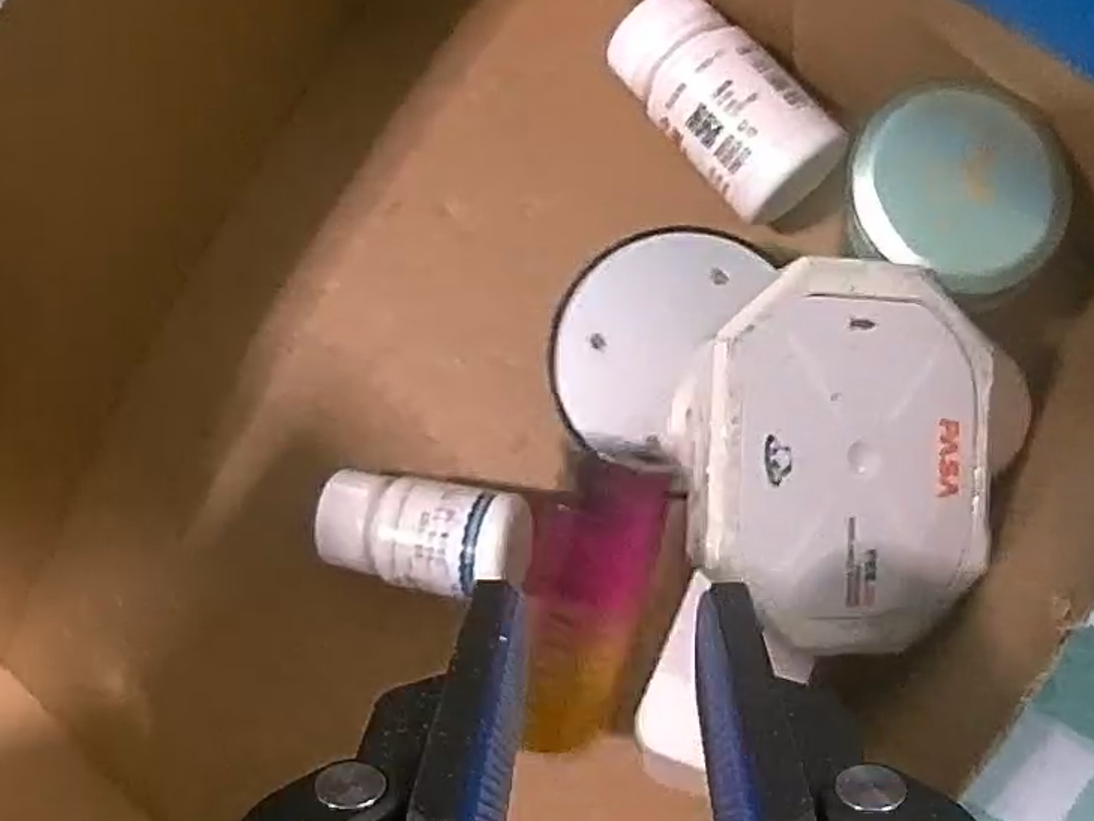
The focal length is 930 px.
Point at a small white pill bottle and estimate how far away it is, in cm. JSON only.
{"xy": [422, 529], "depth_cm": 21.2}
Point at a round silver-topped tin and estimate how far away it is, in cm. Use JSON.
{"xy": [956, 188], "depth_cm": 15.9}
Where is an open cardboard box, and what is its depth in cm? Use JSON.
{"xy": [167, 251], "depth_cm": 24.8}
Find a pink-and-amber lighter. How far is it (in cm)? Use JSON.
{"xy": [595, 611], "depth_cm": 20.9}
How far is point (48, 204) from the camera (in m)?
0.20
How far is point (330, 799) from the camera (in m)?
0.07
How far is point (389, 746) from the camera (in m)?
0.09
